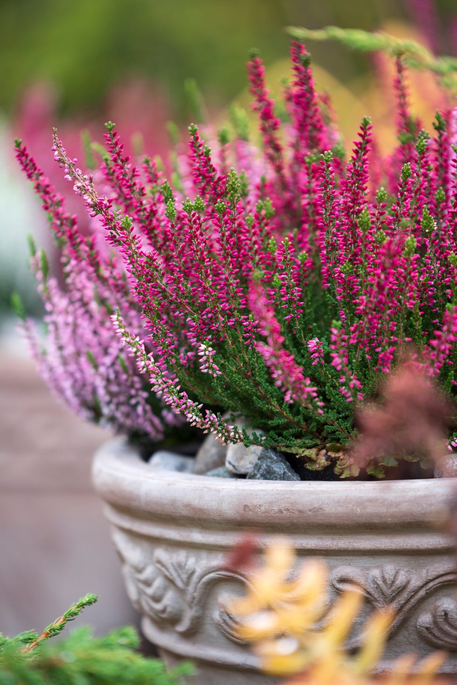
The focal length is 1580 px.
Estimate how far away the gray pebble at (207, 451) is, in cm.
120.1
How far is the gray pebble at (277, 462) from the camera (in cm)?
110.6
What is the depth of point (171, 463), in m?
1.244
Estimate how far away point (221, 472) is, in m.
1.162
